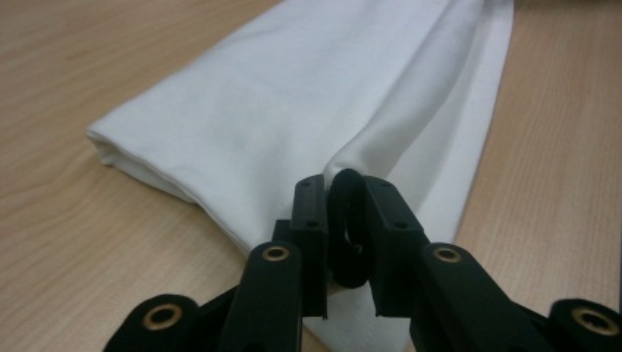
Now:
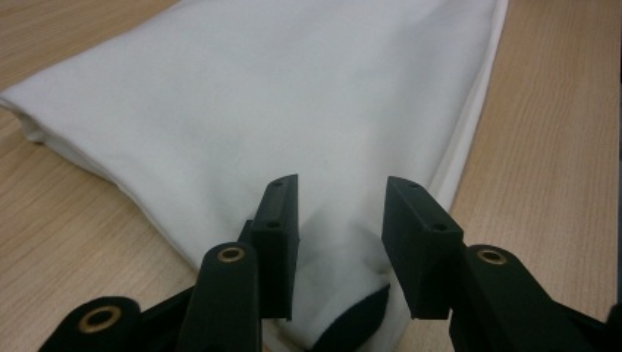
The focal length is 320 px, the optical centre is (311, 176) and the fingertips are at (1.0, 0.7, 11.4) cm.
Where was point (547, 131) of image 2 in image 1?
[554, 146]
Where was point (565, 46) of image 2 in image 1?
[572, 68]
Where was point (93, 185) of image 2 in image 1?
[155, 198]
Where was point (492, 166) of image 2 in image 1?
[502, 178]
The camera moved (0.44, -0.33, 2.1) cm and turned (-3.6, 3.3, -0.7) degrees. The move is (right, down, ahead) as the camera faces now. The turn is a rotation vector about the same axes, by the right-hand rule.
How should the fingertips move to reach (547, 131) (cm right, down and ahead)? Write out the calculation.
Match in image 1: (554, 146)
Lens distortion: small
Corrected for the turn = (554, 146) rotated by (3.6, -3.3, 0.7) degrees = (528, 130)
Shift in x = 528 - 547 = -19 px
Pixels from centre = 528 - 311 = 217 px
Depth = (focal length · move right - pixels from centre · move ahead) / shift = (320 · 0.44 - 217 · 2.1) / (-19) = (140.8 - 455.7) / (-19) = -314.9 / (-19) = 16.6 cm
Right of the camera ≈ 12.4 cm
Down from the camera ≈ -2.4 cm
Offset = (right, down, depth) - fingertips = (12.4, -2.4, 16.6) - (1.0, 0.7, 11.4) = (11.4, -3.1, 5.2) cm
Between the fingers? no
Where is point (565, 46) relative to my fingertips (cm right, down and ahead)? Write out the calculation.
Match in image 1: (572, 68)
Lens distortion: small
Corrected for the turn = (572, 68) rotated by (3.6, -3.3, 0.7) degrees = (549, 54)
Shift in x = 549 - 565 = -16 px
Pixels from centre = 549 - 311 = 238 px
Depth = (focal length · move right - pixels from centre · move ahead) / shift = (320 · 0.44 - 238 · 2.1) / (-16) = (140.8 - 499.8) / (-16) = -359 / (-16) = 22.4 cm
Right of the camera ≈ 18.0 cm
Down from the camera ≈ -9.3 cm
Offset = (right, down, depth) - fingertips = (18.0, -9.3, 22.4) - (1.0, 0.7, 11.4) = (17.0, -10.0, 11.0) cm
Between the fingers? no
